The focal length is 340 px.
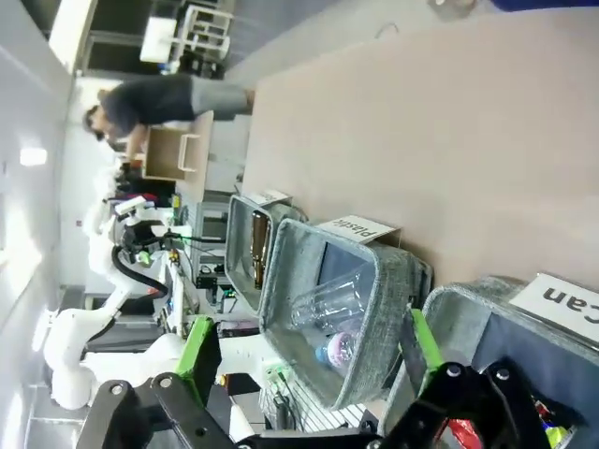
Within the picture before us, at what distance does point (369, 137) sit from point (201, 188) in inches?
70.46

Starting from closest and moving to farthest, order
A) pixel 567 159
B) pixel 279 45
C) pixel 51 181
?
pixel 567 159, pixel 279 45, pixel 51 181

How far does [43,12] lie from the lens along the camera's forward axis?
271.6 cm

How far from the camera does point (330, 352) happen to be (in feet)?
1.585

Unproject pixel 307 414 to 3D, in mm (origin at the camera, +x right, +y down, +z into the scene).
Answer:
(22, 539, 896)

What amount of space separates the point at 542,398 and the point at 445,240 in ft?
0.733

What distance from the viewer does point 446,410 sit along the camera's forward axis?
86 millimetres

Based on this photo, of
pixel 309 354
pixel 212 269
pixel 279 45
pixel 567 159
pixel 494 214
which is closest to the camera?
pixel 567 159

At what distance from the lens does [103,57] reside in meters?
4.156

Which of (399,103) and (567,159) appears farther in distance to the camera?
(399,103)

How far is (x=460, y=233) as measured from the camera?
0.377 metres

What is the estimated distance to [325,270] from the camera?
0.618 meters

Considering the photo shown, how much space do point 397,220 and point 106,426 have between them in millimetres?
450

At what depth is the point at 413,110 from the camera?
1.468 feet

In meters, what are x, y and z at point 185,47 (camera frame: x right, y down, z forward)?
(-1.694, -2.728, 4.348)

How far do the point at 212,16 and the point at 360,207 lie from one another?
5.015 meters

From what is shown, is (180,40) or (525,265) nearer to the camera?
(525,265)

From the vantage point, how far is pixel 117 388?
0.088 metres

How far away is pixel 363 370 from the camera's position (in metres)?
0.380

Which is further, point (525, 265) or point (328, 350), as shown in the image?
point (328, 350)

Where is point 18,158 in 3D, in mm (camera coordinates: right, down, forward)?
(-3197, -821, 2844)

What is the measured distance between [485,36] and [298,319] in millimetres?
574

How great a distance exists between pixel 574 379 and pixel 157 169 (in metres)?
2.665
